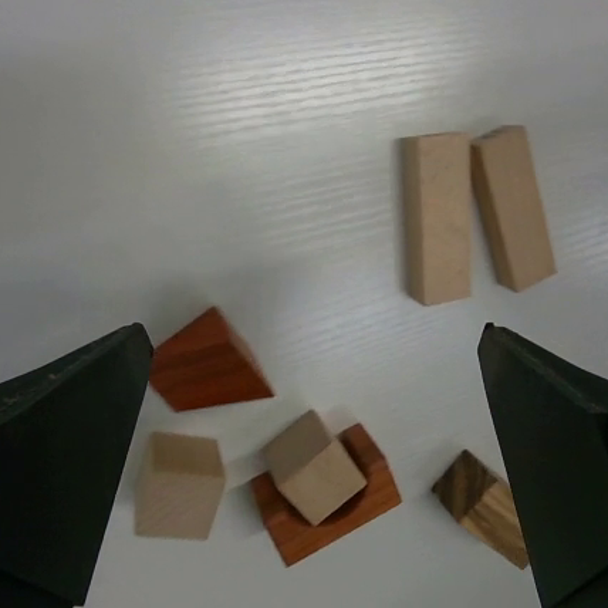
(1) Moving rightward in the image from the tan block at (313,472), is the gripper heading toward or away from the pale block at (436,159)?
Solution: toward
(2) If the pale block at (436,159) were spun around to face directly away from the tan block at (313,472), which side of the picture would it be facing, left or right?
Solution: right
